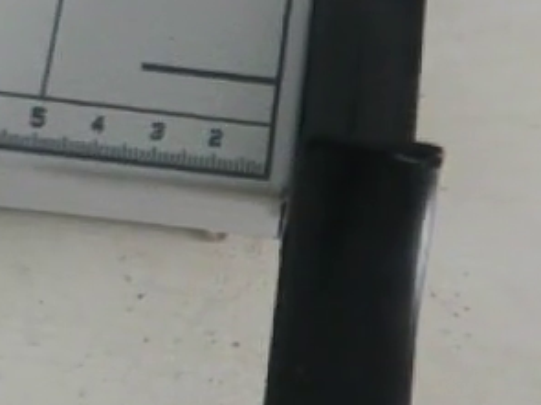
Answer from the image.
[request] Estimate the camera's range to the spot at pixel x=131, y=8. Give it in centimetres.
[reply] ~16.2 centimetres
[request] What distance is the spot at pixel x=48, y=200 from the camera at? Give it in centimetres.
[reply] ~17.5 centimetres
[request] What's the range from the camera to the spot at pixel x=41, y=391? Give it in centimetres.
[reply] ~18.1 centimetres
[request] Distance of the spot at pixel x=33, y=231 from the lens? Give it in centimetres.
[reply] ~18.9 centimetres
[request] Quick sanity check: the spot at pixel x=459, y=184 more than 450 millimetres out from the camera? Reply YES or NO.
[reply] NO
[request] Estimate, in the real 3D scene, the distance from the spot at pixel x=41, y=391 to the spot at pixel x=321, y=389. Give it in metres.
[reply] ~0.088 metres
